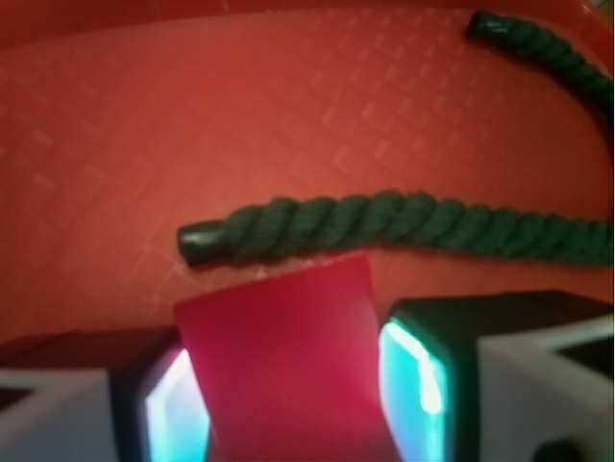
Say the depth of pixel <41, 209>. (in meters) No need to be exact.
I'd estimate 0.07 meters.
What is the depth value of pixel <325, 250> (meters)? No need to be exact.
That's 0.08 meters.
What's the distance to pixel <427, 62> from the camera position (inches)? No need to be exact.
I'd estimate 4 inches.
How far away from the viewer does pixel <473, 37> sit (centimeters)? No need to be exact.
10 centimeters, roughly.
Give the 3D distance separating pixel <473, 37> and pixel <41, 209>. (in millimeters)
approx 133 millimeters
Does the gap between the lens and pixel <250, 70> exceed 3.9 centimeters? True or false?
True.
